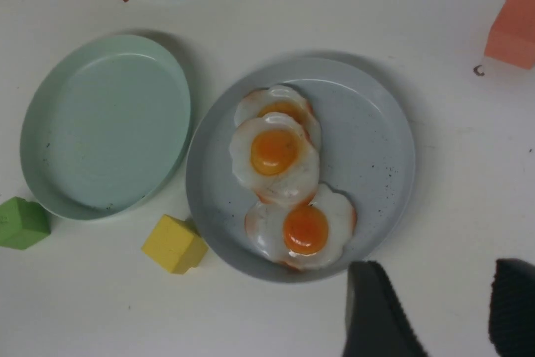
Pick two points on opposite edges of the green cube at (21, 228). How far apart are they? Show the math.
Physical size ≈ 4.8 cm
Edges: (6, 201), (31, 246)
Size in the image = sqrt((31 - 6)^2 + (246 - 201)^2) = 51 px
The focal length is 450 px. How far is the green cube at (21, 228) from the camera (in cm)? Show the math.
Distance from the camera = focal length * physical size / size in the image = 450 * 4.8 / 51 = 42.4 cm
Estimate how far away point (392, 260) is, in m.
0.334
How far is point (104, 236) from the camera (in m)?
0.418
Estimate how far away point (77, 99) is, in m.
0.465
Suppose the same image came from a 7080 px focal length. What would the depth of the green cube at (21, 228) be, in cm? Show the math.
Distance from the camera = focal length * physical size / size in the image = 7080 * 4.8 / 51 = 666.4 cm
